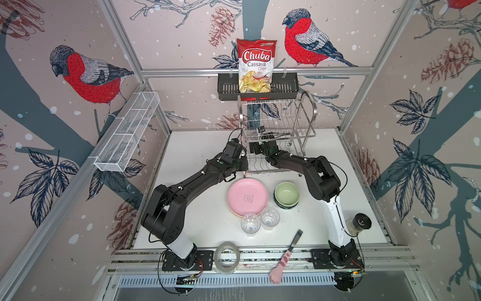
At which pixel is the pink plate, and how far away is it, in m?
(246, 196), 0.908 m
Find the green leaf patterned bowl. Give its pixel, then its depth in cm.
(285, 201), 87.6 cm
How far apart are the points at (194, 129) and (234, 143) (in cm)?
64.2
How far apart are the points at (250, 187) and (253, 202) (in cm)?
7.5
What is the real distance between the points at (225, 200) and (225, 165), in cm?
34.5
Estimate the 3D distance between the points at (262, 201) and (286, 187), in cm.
13.4
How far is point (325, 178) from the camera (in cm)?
62.1
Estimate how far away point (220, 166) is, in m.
0.636
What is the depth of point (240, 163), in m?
0.782
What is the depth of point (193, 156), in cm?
109.9
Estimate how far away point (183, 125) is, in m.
1.257
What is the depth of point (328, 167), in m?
0.628
